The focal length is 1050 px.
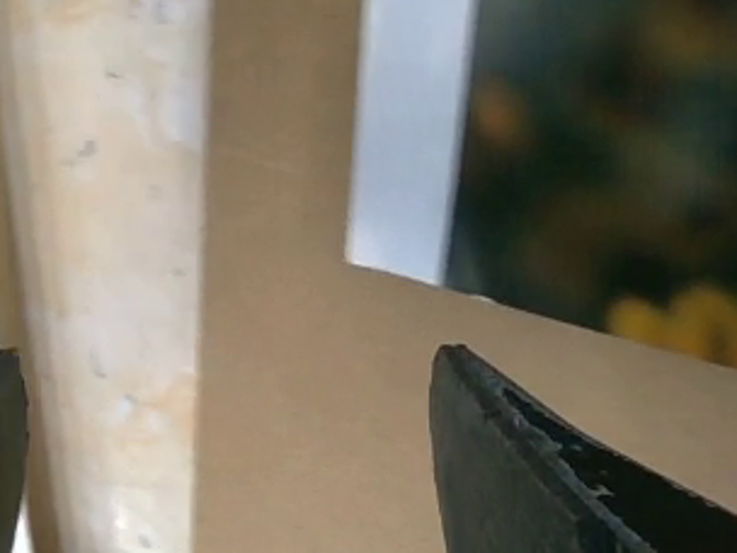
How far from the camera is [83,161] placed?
0.729ft

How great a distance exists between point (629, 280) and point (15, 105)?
140 millimetres

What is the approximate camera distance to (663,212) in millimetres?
159

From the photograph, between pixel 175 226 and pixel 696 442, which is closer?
pixel 696 442

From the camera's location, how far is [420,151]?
0.174m

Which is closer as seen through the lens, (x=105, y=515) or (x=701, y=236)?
(x=701, y=236)

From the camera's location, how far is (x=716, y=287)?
0.159 meters

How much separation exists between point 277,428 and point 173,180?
0.055 metres

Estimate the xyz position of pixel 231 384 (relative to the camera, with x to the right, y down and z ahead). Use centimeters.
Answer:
(-2.9, 2.2, 21.9)

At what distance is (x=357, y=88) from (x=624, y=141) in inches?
1.82

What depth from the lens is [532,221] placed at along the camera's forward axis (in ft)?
0.557

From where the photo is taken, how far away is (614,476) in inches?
4.00

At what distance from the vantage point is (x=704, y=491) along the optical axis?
172 mm

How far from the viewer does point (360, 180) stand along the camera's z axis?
0.593 feet

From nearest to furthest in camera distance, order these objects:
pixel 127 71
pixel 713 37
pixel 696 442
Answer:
1. pixel 713 37
2. pixel 696 442
3. pixel 127 71

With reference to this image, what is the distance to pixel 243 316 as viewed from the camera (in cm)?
21.1

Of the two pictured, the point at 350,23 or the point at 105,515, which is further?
the point at 105,515

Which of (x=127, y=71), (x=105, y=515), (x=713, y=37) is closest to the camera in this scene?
(x=713, y=37)

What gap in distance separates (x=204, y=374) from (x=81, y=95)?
0.065 meters

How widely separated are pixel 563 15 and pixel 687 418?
6.5cm

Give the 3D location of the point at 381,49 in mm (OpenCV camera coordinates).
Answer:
(2, -37, 171)

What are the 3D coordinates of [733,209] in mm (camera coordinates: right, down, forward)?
(51, -10, 154)

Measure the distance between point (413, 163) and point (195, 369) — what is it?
77 millimetres
